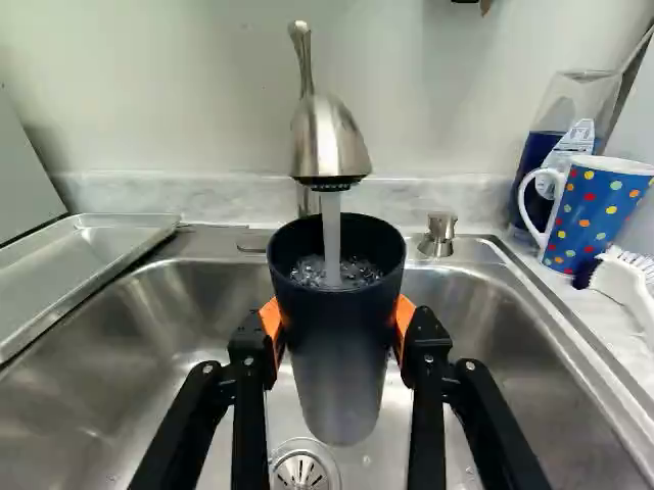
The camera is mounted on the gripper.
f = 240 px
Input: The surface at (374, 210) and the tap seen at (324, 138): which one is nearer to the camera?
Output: the tap seen at (324, 138)
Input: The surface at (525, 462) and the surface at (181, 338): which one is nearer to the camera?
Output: the surface at (525, 462)
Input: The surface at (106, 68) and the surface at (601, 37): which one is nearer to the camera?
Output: the surface at (601, 37)
